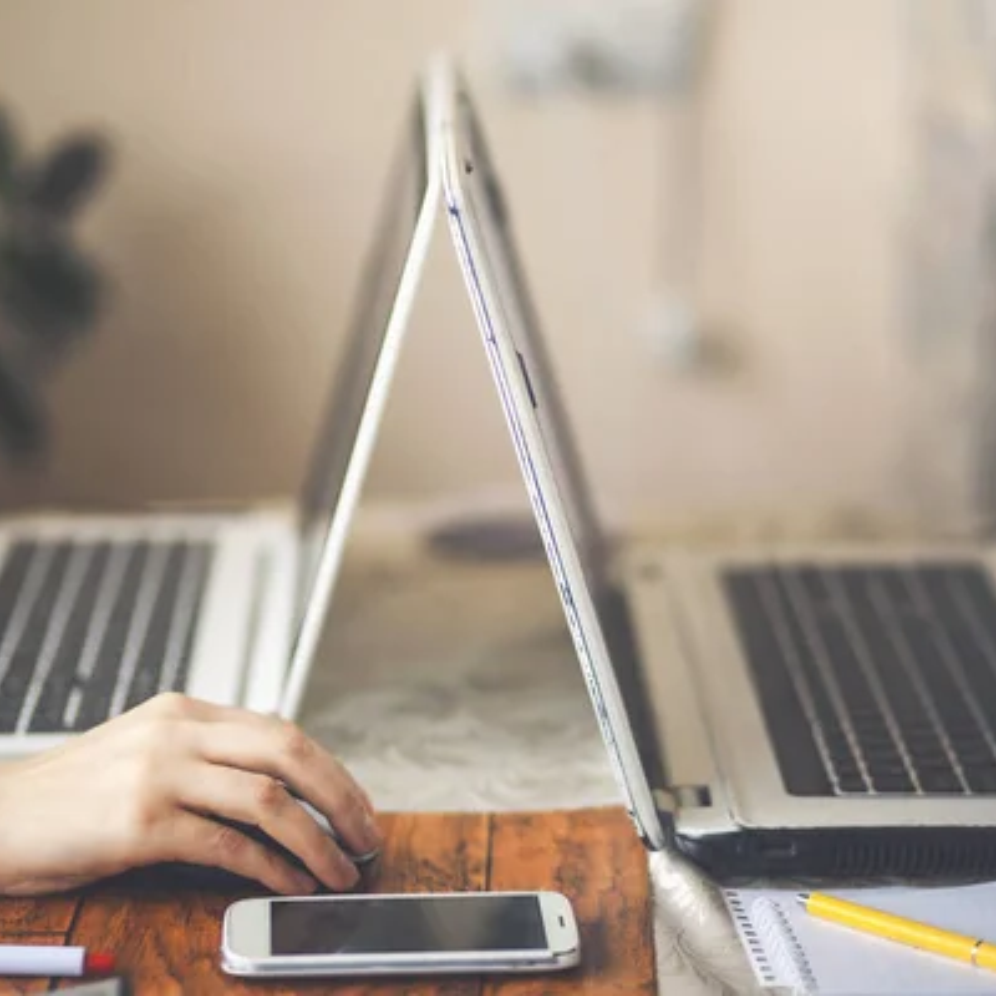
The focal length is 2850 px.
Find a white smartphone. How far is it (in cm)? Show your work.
Position in the image: (399, 934)
Edge pixels: (222, 937), (578, 932)
Size in pixels = sqrt((578 - 222)^2 + (937 - 932)^2) = 356 px
True size ≈ 13.1 cm
Depth = focal length * true size / size in pixels = 2850 * 13.1 / 356 = 104.9 cm
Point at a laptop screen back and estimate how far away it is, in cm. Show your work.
Position in the image: (539, 446)
Edge pixels: (456, 88), (651, 842)
Size in pixels = sqrt((651 - 456)^2 + (842 - 88)^2) = 779 px
True size ≈ 29.2 cm
Depth = focal length * true size / size in pixels = 2850 * 29.2 / 779 = 106.8 cm
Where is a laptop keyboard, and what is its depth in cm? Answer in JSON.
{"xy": [905, 683], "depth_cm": 119.7}
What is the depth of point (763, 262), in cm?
164.7
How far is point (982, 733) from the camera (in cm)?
115.0
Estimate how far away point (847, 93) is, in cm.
160.2
